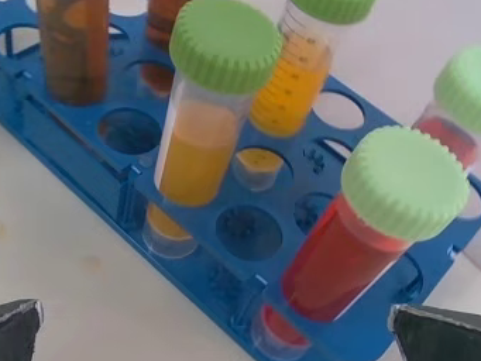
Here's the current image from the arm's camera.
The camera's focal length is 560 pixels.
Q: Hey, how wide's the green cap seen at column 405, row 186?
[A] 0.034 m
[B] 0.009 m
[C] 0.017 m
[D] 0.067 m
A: A
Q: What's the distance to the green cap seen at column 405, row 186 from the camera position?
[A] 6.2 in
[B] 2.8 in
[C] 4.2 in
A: A
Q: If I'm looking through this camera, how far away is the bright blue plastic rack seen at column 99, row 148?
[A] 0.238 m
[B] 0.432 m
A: A
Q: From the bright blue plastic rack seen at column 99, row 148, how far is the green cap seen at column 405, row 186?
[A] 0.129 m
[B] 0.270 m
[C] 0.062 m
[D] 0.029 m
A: A
